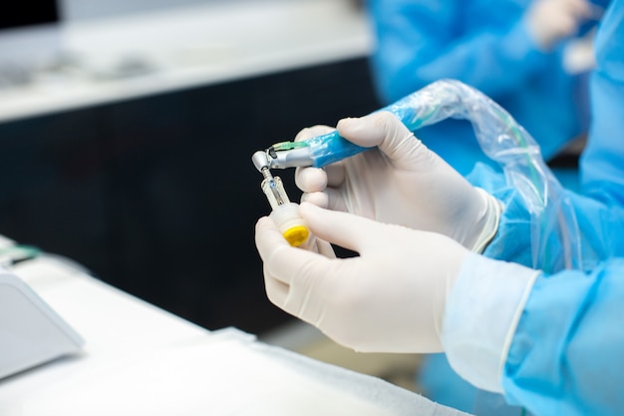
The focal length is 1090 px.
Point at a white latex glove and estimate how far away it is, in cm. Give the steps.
Location: (365, 280)
Edge pixels: (261, 256), (445, 300)
Size in the image = √((445 − 261)² + (300 − 256)²) = 189 px
Physical size ≈ 12.5 cm
Depth = focal length × physical size ÷ size in the image = 1090 × 12.5 ÷ 189 = 72.1 cm
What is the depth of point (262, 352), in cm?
85.7
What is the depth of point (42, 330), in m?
0.84
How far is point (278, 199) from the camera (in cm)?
78.6
